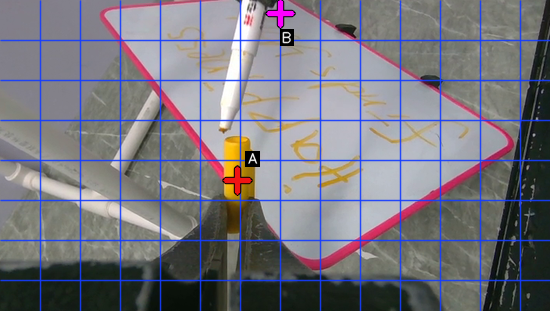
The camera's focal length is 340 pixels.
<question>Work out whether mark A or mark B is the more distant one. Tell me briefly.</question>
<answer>Mark B, by depth.</answer>
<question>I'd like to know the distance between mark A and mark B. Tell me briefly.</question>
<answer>Straight line: 43.4 cm.</answer>
